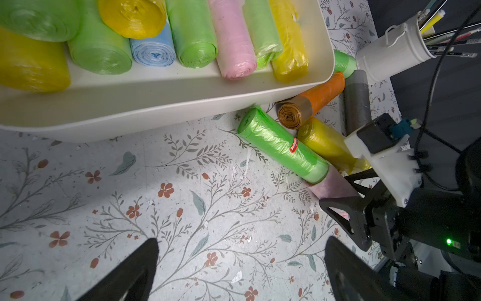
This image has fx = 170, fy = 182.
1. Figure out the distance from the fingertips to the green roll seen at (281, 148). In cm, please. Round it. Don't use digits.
Fifteen centimetres.
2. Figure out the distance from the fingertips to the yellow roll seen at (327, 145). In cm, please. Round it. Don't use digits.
Twenty-three centimetres.
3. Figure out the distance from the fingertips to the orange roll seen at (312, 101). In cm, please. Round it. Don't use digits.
Twenty-three centimetres.
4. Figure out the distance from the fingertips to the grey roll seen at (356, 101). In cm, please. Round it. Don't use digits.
Thirty-seven centimetres.
